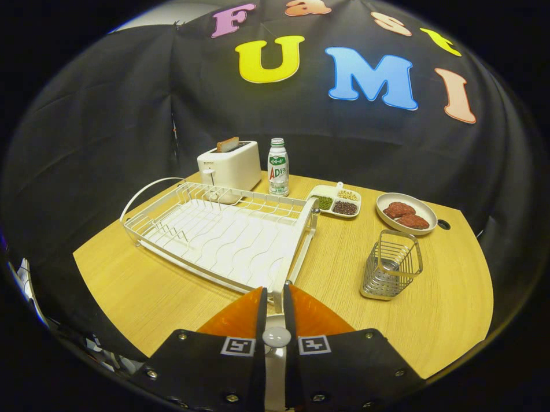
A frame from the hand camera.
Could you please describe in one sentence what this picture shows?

A gripper faces a wooden table holding a white dish rack, a toaster, a bottle, a sectioned dish of small foods, a plate of reddish-brown patties and a wire basket, with colourful letters on a black cloth behind.

Measure how far the table at (x=146, y=287) and the dish rack at (x=227, y=235) are from each other. Answer in cm. No need to be exact.

The table at (x=146, y=287) and the dish rack at (x=227, y=235) are 23 cm apart.

How far are the spot at pixel (x=178, y=122) and the spot at pixel (x=220, y=96) from each other, in cm? No need to be exact.

The estimated distance from the spot at pixel (x=220, y=96) to the spot at pixel (x=178, y=122) is 29 cm.

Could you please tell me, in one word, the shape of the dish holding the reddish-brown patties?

Round

Are the camera and the dish rack at (x=227, y=235) more than 18 cm apart? Yes or no?

yes

Tell me the distance from the viewpoint to the meat dish at (x=403, y=209). Answer in cm. No need to be exact.

The meat dish at (x=403, y=209) has a depth from the camera of 47 cm.

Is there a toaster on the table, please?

Yes, there is a white toaster at the back of the table.

